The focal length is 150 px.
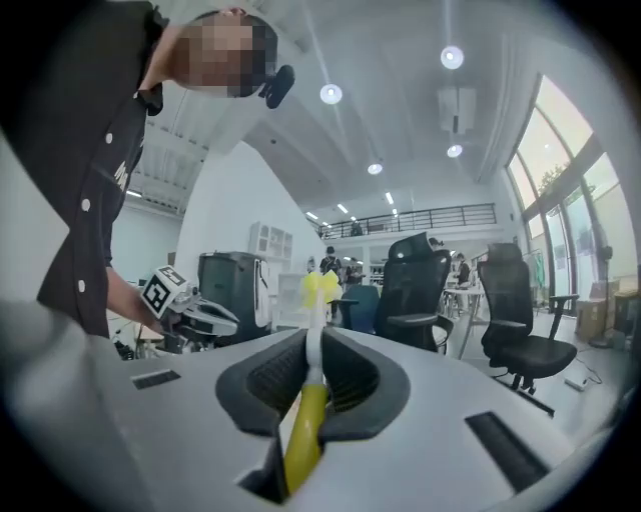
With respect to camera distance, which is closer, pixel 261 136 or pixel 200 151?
pixel 200 151

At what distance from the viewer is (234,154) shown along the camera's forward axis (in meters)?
2.391

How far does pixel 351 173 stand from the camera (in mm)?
5794

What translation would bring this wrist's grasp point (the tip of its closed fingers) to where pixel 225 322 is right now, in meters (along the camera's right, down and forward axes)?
(-0.165, 0.071, 0.130)

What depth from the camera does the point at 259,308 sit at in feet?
5.095

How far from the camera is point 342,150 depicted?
15.788 feet

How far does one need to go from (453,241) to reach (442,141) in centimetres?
324.0

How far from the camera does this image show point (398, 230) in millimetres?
5507

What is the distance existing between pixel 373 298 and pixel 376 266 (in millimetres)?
4968

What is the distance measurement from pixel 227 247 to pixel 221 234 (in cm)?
25.2

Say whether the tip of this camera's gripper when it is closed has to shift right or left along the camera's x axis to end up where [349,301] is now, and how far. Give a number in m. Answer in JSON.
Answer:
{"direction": "right", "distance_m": 0.202}

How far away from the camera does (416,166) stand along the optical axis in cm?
460.5

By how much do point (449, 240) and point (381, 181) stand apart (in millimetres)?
3593

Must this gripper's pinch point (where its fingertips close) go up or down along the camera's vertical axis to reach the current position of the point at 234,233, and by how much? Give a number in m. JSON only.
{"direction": "up", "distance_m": 0.440}

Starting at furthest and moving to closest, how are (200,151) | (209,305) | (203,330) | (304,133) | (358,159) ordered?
(358,159), (304,133), (200,151), (209,305), (203,330)

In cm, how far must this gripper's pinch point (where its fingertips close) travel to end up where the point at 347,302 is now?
93.5

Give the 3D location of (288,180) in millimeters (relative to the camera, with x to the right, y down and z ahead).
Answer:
(-1460, -3497, 6611)

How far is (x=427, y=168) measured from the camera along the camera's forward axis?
4.512m

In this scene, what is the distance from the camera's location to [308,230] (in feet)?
14.719

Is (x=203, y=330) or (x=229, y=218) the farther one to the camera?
(x=229, y=218)

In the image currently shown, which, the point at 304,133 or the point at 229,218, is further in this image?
the point at 304,133

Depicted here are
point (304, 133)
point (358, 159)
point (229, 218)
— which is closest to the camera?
point (229, 218)

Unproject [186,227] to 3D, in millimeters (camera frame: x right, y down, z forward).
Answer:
(-1397, -286, 1271)

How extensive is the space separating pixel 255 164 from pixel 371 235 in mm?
4660

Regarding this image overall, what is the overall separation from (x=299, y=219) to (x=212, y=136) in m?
2.911

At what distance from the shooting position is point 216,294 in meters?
1.264

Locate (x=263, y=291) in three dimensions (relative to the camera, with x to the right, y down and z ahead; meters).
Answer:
(-0.645, 0.424, 1.652)
